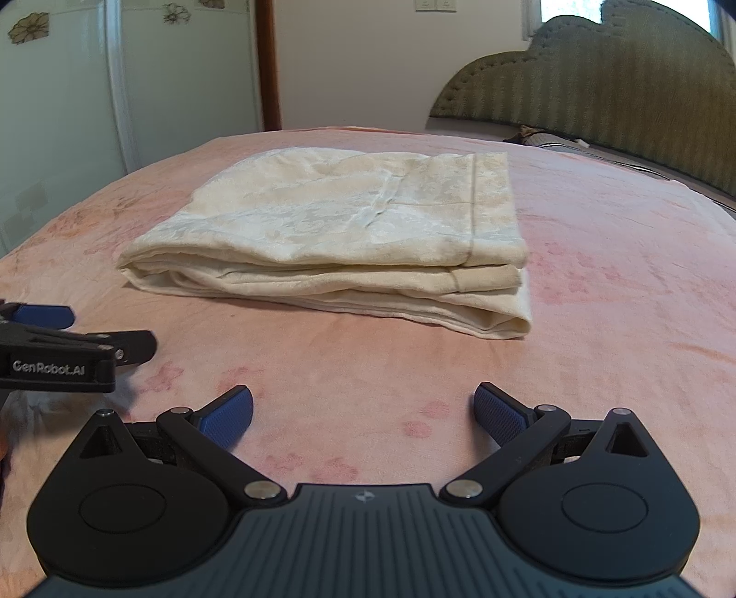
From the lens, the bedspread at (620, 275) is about 220mm away.
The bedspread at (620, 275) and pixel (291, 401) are 257mm apart.
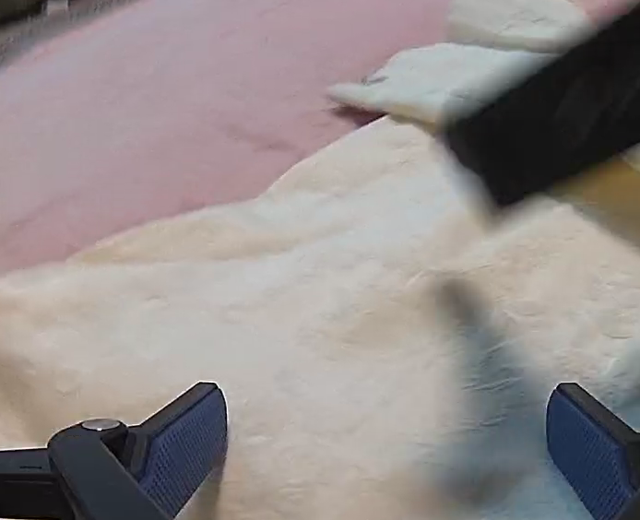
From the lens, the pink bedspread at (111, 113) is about 412mm away.
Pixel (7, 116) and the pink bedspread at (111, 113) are 129mm apart.
